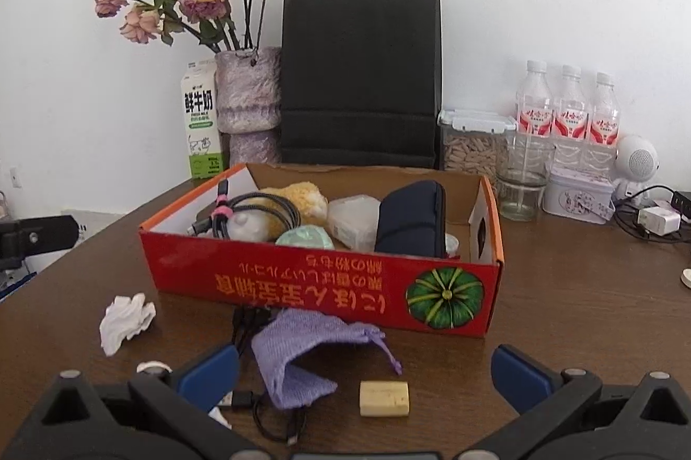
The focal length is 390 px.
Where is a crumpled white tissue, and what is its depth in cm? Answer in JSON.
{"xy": [125, 322], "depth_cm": 28.0}
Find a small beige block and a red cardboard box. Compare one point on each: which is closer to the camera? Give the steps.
Small beige block: pixel (383, 398), depth ≈ 23.5 cm
Red cardboard box: pixel (313, 282), depth ≈ 30.6 cm
Compare the depths: 23.5 < 30.6
Closer to the camera: small beige block
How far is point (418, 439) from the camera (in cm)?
22.0
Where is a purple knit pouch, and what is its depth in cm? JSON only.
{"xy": [281, 345], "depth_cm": 22.0}
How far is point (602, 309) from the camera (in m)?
0.328
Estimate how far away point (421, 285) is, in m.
0.287
